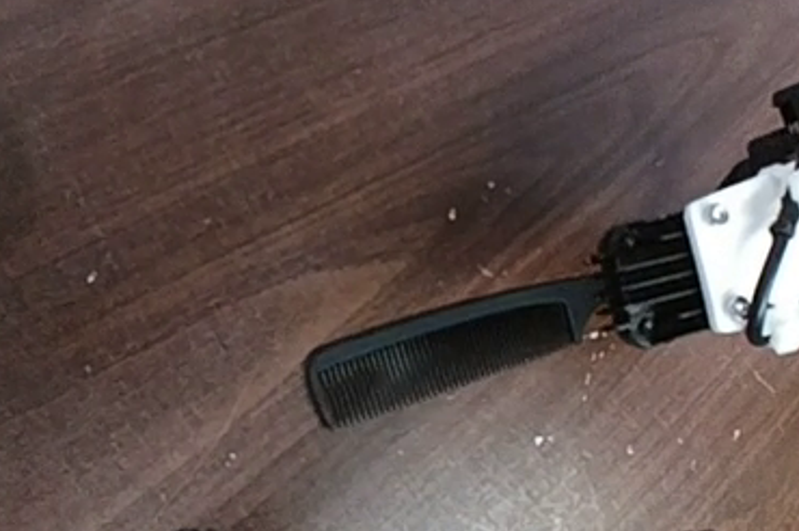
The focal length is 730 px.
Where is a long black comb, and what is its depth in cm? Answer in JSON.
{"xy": [374, 372], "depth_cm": 24.0}
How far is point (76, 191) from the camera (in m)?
0.21
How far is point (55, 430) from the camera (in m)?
0.19
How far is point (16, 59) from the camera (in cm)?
21.6
